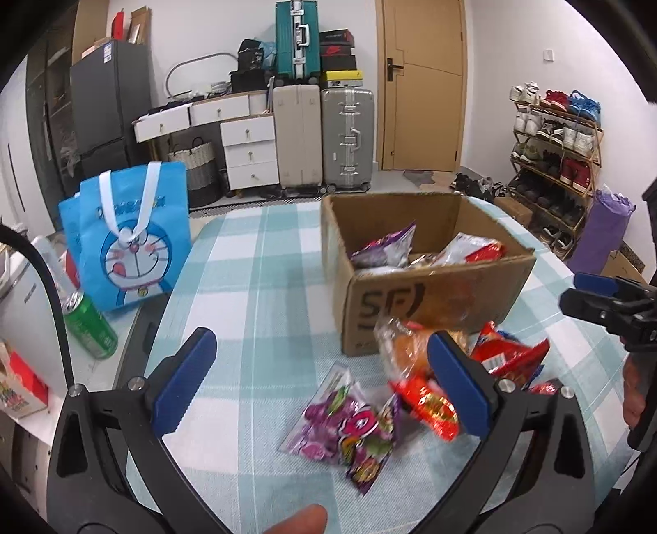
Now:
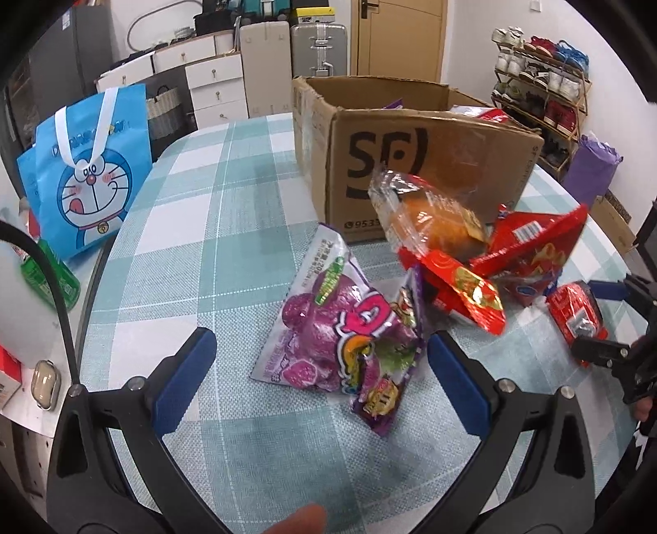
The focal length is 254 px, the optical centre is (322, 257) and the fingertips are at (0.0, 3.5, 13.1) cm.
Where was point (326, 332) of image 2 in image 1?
[332, 433]
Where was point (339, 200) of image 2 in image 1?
[352, 332]
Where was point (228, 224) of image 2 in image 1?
[263, 326]
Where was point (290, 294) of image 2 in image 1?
[311, 403]
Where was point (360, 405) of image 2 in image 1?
[351, 474]
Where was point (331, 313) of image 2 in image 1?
[337, 419]
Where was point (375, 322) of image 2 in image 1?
[364, 428]
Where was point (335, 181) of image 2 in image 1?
[349, 321]
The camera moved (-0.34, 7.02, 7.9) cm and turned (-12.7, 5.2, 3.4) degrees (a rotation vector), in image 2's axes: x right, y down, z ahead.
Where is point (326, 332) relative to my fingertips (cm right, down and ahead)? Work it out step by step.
Same point in image 1: (332, 433)
Lens distortion: too large to triangulate
Depth by eye: about 14.1 cm
Right of the camera = (x - centre x) * depth / focal length = (326 - 322) * 14.1 / 254 = 0.2 cm
Down from the camera = (y - centre y) * depth / focal length = (332 - 257) * 14.1 / 254 = 4.2 cm
From the fingertips = (right, down, depth) - fingertips = (0.2, 4.2, 14.1) - (0.0, 3.5, 13.1) = (0.2, 0.7, 1.0) cm
Would the fingertips close on that exact spot? maybe
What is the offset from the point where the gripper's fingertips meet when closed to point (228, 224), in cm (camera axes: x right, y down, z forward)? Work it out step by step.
Same point in image 1: (263, 326)
Lens distortion: too large to triangulate
Depth by eye: about 29.9 cm
Right of the camera: about -11.7 cm
Down from the camera: about -4.1 cm
From the fingertips = (right, down, depth) - fingertips = (-11.7, -4.1, 29.9) - (0.0, 3.5, 13.1) = (-11.7, -7.6, 16.8) cm
Would the fingertips close on that exact spot? no
